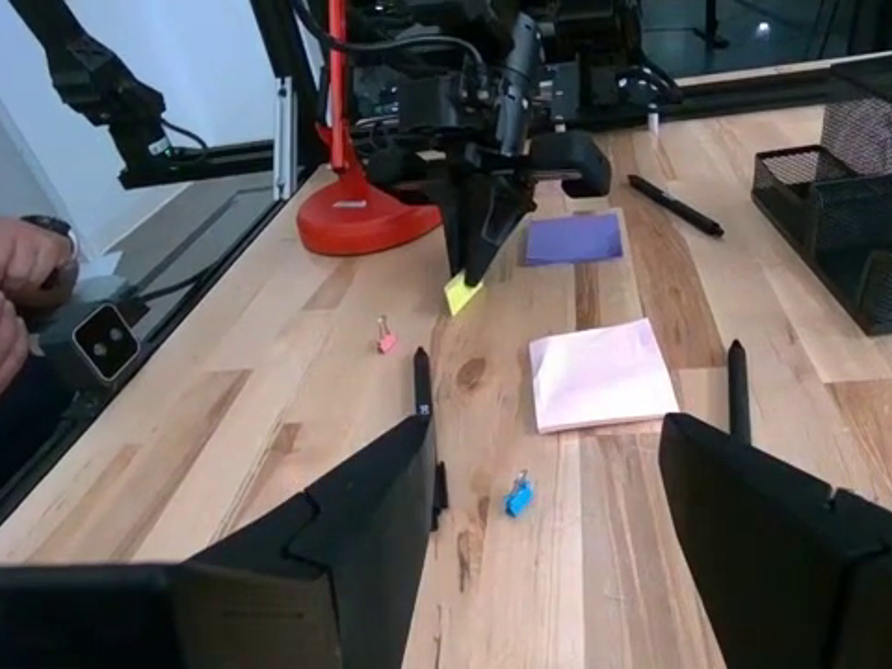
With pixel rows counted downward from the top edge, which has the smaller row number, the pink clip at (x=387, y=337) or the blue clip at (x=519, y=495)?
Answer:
the pink clip
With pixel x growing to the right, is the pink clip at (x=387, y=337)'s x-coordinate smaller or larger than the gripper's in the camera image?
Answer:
smaller
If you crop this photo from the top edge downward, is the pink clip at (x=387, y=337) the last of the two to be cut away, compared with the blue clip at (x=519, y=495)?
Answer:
no
